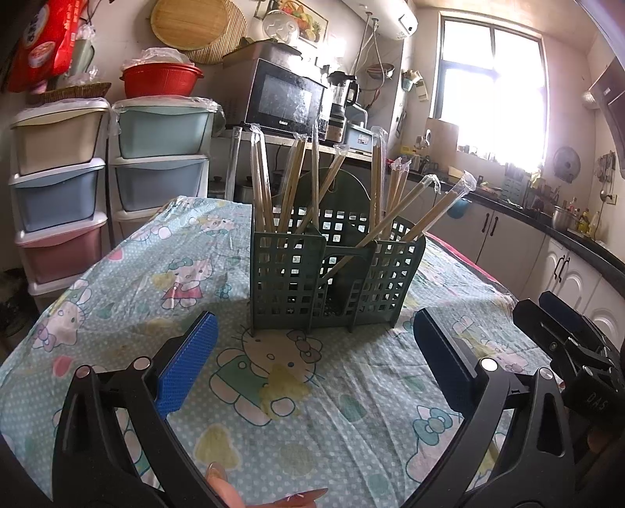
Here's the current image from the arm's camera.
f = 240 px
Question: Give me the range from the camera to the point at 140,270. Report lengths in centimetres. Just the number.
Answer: 27.5

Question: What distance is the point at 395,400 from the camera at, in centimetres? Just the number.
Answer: 17.0

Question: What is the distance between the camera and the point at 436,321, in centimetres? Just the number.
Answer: 9.0

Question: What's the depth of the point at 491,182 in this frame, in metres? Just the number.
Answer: 1.515

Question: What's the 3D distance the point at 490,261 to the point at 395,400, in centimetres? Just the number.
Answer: 152.2

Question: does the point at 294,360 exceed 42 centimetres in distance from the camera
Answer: nope

